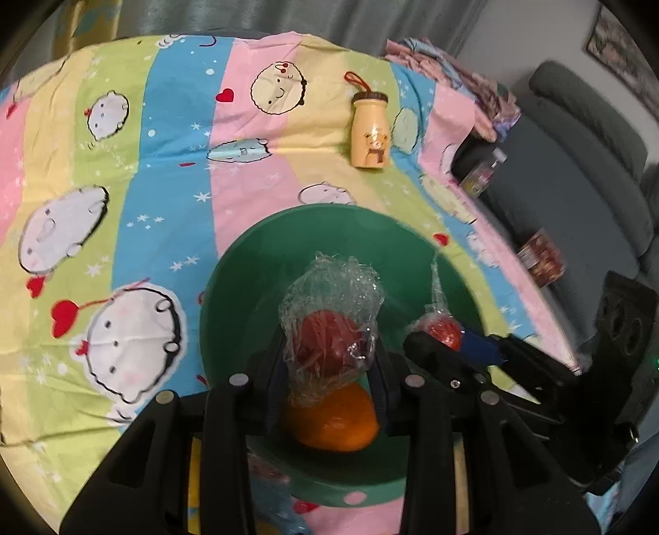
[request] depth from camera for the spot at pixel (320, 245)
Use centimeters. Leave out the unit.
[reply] 22
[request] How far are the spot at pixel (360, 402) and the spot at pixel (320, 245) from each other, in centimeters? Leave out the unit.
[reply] 14
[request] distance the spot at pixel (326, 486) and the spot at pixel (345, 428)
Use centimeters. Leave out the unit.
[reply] 4
